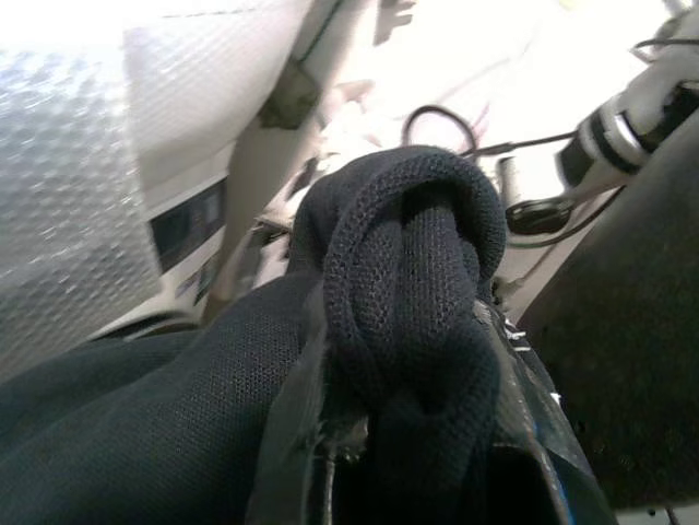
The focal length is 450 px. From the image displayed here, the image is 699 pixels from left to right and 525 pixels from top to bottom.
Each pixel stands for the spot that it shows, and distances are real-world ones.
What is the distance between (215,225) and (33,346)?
0.821ft

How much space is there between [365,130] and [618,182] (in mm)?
265

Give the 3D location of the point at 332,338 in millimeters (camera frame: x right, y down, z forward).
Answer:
(-4, 11, 64)

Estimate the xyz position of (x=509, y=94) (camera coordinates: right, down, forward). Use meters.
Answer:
(0.160, -0.177, 0.471)

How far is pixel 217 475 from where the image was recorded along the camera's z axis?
7.9cm

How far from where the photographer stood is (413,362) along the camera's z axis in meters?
0.061

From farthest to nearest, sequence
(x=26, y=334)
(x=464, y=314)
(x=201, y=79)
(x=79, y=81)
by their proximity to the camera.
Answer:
(x=201, y=79), (x=26, y=334), (x=79, y=81), (x=464, y=314)

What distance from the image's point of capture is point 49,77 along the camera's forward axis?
176 millimetres

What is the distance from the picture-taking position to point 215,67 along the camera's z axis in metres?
0.315

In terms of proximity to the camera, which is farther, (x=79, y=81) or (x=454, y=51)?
(x=454, y=51)

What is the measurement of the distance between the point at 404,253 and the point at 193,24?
285mm

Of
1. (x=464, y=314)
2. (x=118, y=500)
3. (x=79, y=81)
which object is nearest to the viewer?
(x=464, y=314)

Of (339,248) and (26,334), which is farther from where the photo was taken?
(26,334)

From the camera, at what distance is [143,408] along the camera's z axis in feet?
0.285

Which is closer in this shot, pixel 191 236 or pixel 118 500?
pixel 118 500

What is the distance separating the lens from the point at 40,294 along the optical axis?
238 mm

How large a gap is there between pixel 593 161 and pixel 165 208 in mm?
361

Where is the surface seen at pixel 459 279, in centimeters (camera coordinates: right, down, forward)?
(1.5, 0.2, 6.5)

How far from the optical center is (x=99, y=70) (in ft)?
0.630

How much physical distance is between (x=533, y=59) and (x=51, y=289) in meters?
0.461

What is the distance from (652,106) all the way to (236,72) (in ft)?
0.968

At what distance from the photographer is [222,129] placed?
37.7 cm

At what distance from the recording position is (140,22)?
0.239 meters
